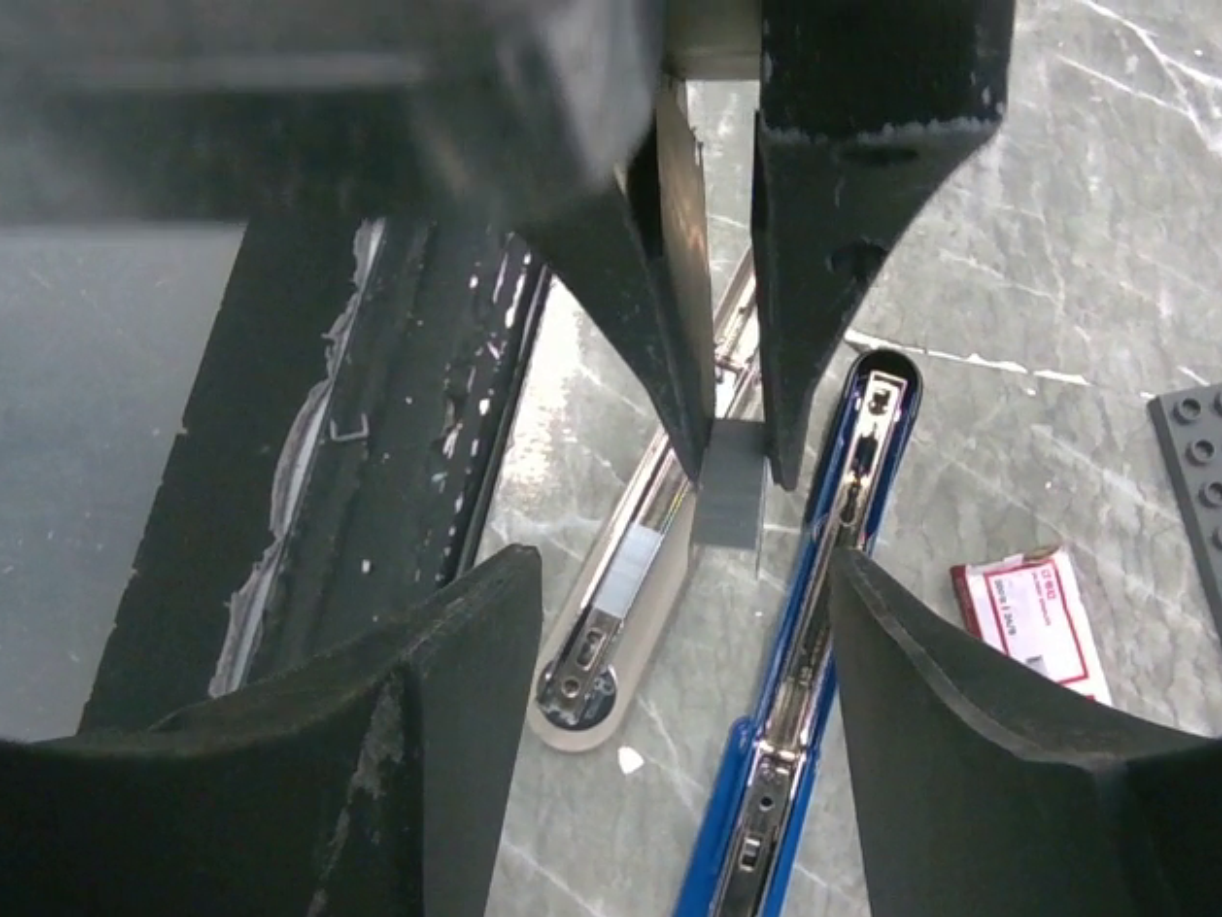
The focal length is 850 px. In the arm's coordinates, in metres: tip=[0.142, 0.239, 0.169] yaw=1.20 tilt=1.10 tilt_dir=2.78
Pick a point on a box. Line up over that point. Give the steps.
Box: at (1020, 591)
Where the gripper would land: (705, 614)
Error right in the picture ≈ 0.112 m
Error up in the picture ≈ 0.008 m
Picture right, in the arm's axes = (cos(yaw), sin(yaw)) = (cos(1.20), sin(1.20)) = (0.362, 0.932)
Picture up, in the arm's axes = (-sin(yaw), cos(yaw)) = (-0.932, 0.362)
Move = error right × picture right + error up × picture up = 0.112 × (0.362, 0.932) + 0.008 × (-0.932, 0.362) = (0.033, 0.107) m
New position = tip + move = (0.142, 0.239) + (0.033, 0.107) = (0.175, 0.346) m
Distance to move = √(0.033² + 0.107²) = 0.112 m
Lined up already (within 0.02 m)? 0.112 ≥ 0.02, so no
